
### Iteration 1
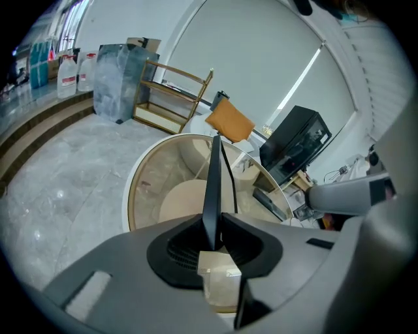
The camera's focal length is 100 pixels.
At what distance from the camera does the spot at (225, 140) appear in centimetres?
106.3

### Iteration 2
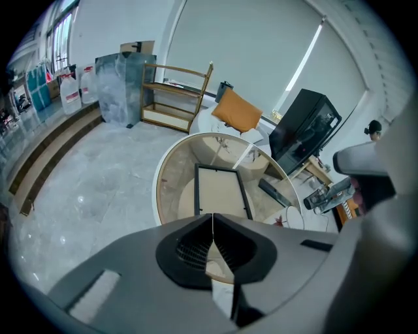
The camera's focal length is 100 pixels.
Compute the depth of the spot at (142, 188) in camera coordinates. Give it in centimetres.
59.2
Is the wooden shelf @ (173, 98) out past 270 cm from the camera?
No.
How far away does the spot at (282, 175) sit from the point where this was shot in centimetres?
45.8
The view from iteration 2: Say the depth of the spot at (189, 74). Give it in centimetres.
108.5
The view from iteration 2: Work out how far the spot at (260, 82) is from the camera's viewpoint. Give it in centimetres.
102.1
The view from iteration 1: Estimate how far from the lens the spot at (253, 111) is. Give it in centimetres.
131.1
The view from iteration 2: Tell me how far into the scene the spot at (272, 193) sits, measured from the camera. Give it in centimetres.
31.4
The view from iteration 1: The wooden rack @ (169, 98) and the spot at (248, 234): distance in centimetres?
148.2
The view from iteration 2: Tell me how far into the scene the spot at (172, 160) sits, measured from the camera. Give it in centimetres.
31.2
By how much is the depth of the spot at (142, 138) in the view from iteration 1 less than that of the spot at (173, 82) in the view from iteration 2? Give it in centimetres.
33.4
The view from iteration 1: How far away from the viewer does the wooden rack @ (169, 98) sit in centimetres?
107.3
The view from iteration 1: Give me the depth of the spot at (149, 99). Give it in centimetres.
104.4
